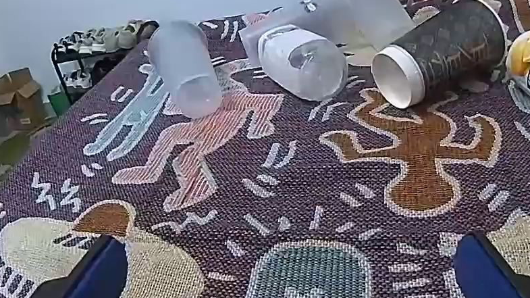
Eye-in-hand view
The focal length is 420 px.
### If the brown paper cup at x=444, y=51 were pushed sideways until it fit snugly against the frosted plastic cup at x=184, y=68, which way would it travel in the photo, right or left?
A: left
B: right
A

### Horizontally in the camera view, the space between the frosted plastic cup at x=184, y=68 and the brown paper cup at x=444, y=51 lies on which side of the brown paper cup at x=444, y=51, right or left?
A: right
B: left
B

